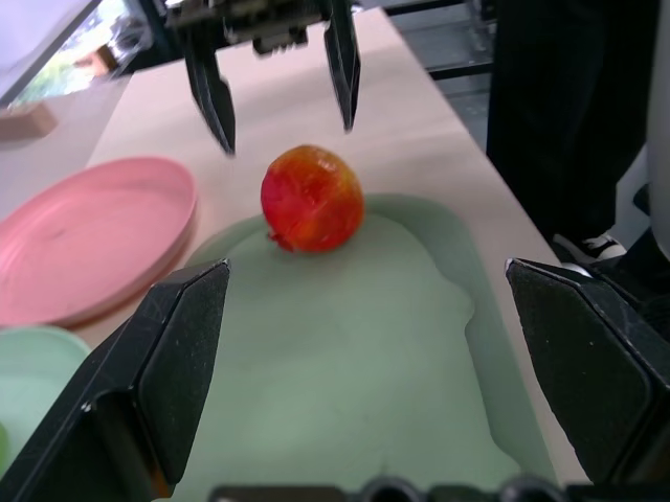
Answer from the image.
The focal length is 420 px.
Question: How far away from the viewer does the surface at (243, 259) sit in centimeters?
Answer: ~29.3 cm.

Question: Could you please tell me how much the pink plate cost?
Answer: I'm sorry, but the price of the pink plate can't be told from a photo.

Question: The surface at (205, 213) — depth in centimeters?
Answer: ~34.4 cm.

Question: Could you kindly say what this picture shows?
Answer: It shows a robot gripper's view of a tabletop with a red and orange round object, a green tray and a pink plate.

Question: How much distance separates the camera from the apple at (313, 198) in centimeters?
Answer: ~24.6 cm.

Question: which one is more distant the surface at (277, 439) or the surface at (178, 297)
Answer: The surface at (277, 439).

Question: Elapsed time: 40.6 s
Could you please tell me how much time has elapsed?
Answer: 40.6 seconds.

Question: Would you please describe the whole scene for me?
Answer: A round red and orange fruit-like object sits at the far end of a pale green tray on a light-coloured table, with a pink plate and part of a light green dish to the left. Black gripper fingers frame the view on both sides, and another dark gripper hangs above the table. Someone in dark trousers appears to be in the background on the right.

